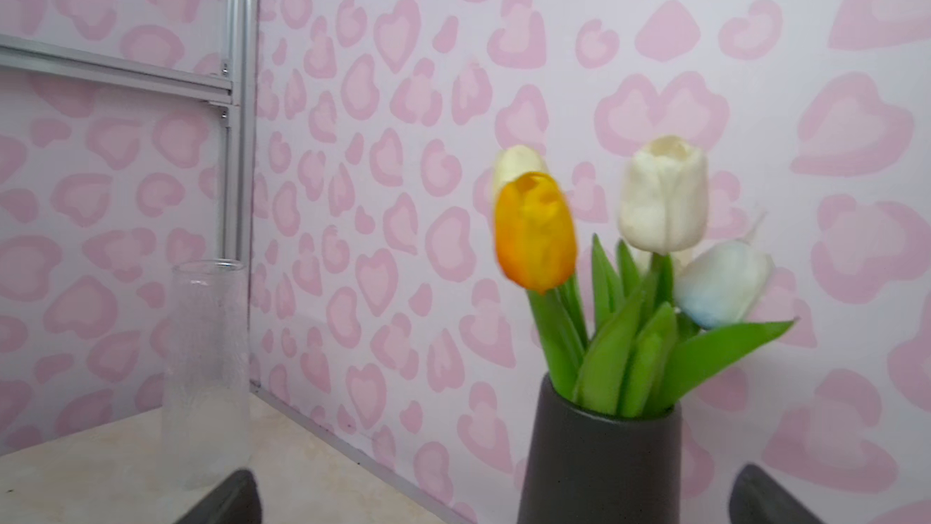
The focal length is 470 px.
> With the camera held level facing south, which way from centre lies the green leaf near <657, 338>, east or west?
west
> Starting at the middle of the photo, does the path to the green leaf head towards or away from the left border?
away from
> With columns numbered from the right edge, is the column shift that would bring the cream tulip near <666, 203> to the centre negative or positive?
positive
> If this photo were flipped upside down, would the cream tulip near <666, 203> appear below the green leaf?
yes
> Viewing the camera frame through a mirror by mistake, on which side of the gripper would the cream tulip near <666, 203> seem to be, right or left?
left
